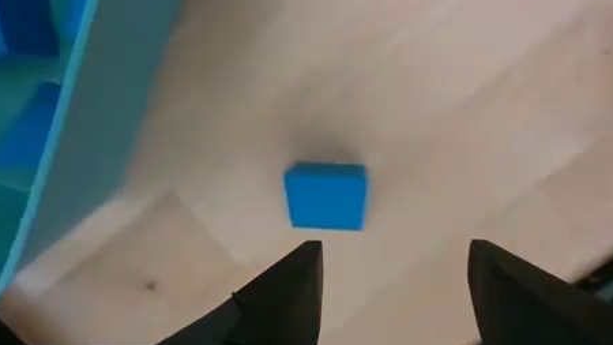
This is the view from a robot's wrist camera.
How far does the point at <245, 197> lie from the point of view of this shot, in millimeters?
211 mm.
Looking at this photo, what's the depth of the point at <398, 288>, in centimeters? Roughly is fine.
22 cm.
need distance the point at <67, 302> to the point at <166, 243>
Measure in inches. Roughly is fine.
2 in.
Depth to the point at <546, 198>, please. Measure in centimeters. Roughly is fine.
20 cm.
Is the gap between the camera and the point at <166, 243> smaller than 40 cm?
Yep.
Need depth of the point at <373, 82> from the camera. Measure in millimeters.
197 mm.
